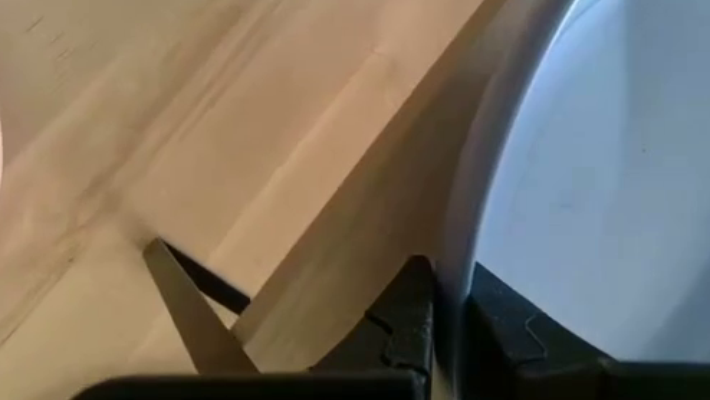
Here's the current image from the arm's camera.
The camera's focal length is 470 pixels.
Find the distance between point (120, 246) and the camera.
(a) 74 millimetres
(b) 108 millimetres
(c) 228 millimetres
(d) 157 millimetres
(c) 228 millimetres
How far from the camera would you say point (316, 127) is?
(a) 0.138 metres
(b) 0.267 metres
(b) 0.267 metres
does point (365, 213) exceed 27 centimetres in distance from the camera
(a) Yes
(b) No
(b) No
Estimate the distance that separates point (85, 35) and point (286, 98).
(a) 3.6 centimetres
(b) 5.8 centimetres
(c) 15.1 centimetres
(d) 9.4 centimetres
(d) 9.4 centimetres
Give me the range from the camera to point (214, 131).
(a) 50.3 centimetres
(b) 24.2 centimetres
(b) 24.2 centimetres
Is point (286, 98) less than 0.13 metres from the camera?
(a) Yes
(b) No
(b) No
